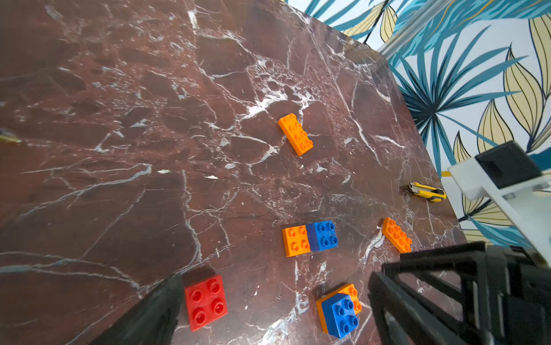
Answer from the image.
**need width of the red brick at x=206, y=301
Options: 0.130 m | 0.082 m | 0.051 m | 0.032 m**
0.032 m

